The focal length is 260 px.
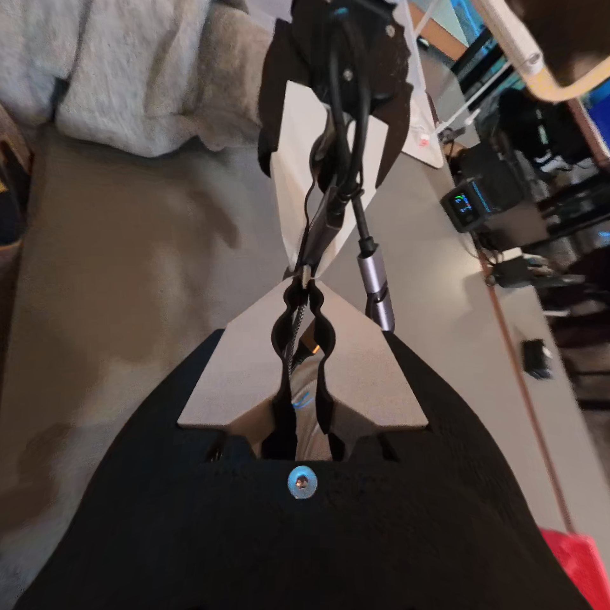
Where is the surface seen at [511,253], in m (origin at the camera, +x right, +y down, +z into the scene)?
(0.425, -0.107, 0.528)

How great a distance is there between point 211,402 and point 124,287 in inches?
6.86

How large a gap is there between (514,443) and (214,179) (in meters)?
0.513

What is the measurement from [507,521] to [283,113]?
17.8cm

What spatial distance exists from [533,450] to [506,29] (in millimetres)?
575

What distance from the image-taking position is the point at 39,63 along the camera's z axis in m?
0.171

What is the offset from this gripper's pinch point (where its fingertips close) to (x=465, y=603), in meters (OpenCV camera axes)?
(0.023, 0.057, -0.116)

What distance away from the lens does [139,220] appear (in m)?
0.215

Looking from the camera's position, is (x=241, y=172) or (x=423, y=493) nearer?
(x=423, y=493)

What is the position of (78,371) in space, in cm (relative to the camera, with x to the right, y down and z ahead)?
(-15.1, 4.5, 17.1)

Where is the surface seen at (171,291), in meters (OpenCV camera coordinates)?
(-0.110, -0.011, 0.211)

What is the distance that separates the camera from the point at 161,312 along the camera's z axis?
0.204 meters

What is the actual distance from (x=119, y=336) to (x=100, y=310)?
0.076ft

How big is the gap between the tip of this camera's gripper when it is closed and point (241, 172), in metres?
0.192

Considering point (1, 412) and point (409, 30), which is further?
point (409, 30)

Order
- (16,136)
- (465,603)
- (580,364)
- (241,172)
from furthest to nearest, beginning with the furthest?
(580,364) → (241,172) → (16,136) → (465,603)

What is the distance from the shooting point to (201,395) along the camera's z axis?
72 millimetres

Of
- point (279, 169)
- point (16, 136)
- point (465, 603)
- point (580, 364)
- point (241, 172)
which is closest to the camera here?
point (465, 603)

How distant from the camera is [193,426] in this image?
64 millimetres

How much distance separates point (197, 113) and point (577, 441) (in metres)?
0.725

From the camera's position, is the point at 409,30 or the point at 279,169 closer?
the point at 279,169

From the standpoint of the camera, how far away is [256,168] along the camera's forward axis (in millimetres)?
288

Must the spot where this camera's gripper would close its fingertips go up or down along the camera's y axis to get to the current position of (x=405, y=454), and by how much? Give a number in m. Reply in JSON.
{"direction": "down", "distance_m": 0.048}

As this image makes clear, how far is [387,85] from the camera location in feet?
0.498

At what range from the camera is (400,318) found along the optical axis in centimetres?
32.6

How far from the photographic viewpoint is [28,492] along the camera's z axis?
14.6 cm

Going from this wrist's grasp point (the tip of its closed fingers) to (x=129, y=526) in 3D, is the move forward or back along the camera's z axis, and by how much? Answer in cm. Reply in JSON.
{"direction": "back", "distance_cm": 10.9}
